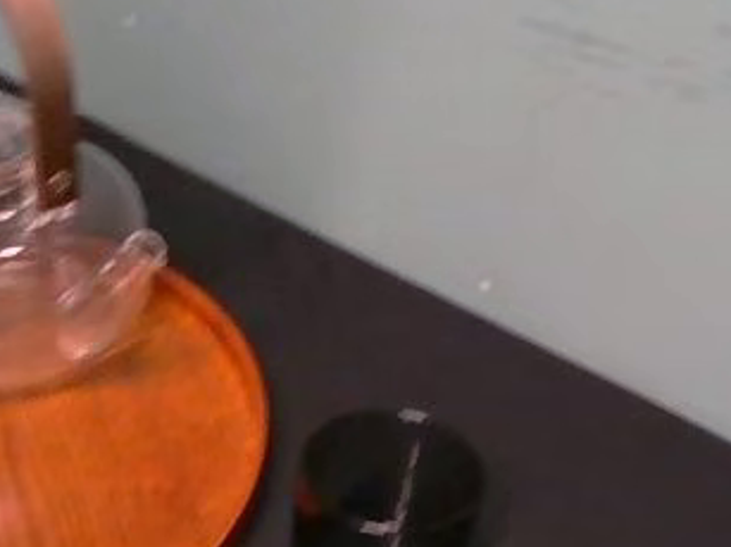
Does the spot at (265, 229) or the spot at (622, 379) sit farther from the camera?
=> The spot at (265, 229)
Is it the case that the spot at (425, 281) is closer to the camera than the spot at (701, 217)? Reply YES or NO.
=> NO
From where this photo was taken, how far away is the spot at (610, 96)?
=> 44.4 centimetres
What's the depth to the spot at (665, 324)?
=> 46.1 centimetres
